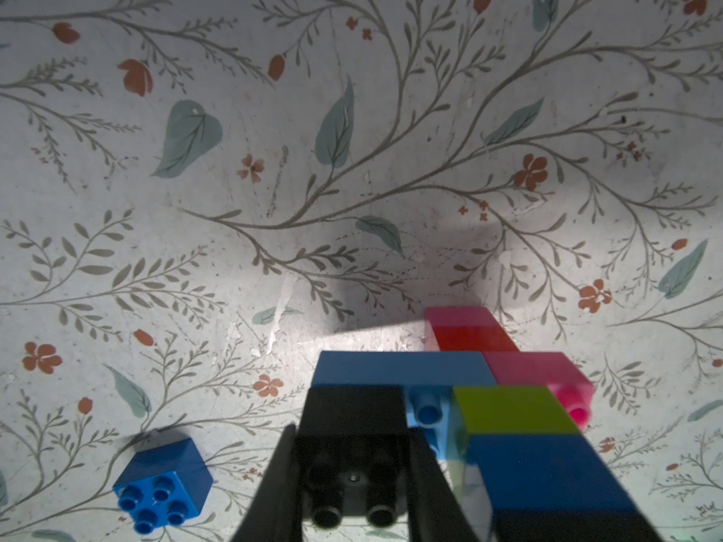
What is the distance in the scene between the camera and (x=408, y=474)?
0.076 meters

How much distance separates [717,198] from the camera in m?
0.149

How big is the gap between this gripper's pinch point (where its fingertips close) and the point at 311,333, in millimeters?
69

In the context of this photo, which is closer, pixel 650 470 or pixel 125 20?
pixel 125 20

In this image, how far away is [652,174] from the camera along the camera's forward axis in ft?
0.471

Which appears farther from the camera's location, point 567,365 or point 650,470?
point 650,470

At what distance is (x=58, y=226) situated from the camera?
131mm

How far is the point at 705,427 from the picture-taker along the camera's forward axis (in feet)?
0.643

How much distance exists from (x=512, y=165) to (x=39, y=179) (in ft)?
0.653

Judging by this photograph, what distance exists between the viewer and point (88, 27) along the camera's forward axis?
0.112 m

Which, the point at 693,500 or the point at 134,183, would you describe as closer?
the point at 134,183

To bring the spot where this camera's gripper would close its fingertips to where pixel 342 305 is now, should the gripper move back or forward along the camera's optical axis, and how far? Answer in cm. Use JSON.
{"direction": "forward", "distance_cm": 5.6}

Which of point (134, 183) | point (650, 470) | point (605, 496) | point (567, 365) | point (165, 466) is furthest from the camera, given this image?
point (650, 470)

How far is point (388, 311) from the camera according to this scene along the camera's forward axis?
15.4 cm

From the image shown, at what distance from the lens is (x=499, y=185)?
5.49 inches

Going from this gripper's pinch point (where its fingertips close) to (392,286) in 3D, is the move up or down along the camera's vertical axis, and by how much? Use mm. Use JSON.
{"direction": "up", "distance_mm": 44}

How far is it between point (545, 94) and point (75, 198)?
0.664ft

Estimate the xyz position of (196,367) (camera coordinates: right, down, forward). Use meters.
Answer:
(-0.083, 0.046, 0.155)

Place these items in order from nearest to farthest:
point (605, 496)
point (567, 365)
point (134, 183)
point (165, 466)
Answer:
1. point (605, 496)
2. point (567, 365)
3. point (134, 183)
4. point (165, 466)

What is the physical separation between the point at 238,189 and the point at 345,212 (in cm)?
4.6

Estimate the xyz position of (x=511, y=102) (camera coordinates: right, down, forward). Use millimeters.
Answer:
(65, -68, 130)

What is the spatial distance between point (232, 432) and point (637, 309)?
0.767ft

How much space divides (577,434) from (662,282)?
0.141 meters

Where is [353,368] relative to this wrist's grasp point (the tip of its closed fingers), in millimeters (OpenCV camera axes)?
(-6, -18, 13)

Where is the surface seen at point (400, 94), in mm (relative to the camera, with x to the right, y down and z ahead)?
(16, -69, 126)

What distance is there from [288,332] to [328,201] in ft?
0.211

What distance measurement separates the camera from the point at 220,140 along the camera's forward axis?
4.96 inches
